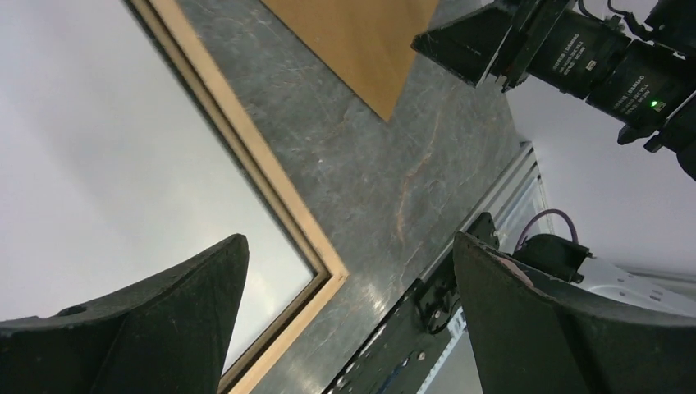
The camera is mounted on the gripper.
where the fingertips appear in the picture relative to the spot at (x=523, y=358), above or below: above
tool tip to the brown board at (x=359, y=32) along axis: 29.0 centimetres
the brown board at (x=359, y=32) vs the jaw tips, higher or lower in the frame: higher
